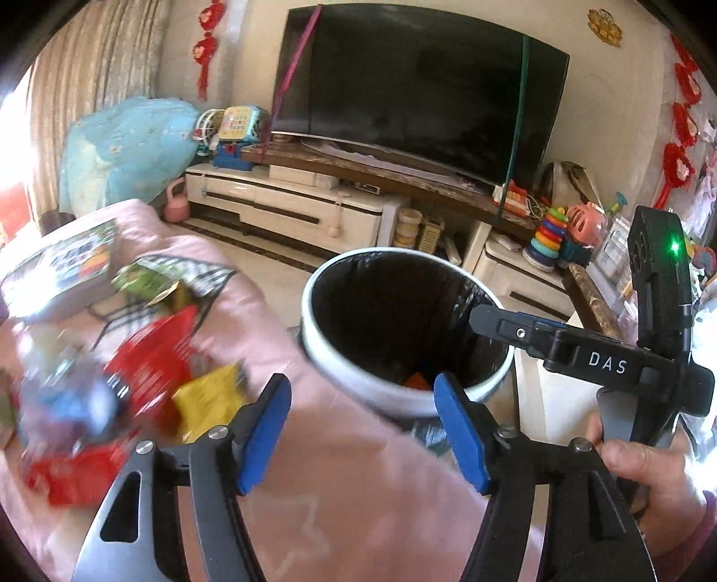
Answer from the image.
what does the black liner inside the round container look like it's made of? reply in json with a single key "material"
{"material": "plastic"}
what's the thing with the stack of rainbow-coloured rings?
it's a ring stacking toy for little kids.
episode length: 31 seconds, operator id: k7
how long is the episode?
31 seconds
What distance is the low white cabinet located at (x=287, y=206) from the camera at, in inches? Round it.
42
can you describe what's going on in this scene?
it's a lived-in room seen from a gripper with blue-padded fingers, with a hand holding a black device marked das on the right. crinkly packets lie on a pink cloth in front, next to a lined bin. behind them there's a big screen, some low furniture, toys and red hanging decorations.
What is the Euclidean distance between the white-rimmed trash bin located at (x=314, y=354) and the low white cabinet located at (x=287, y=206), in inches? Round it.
41
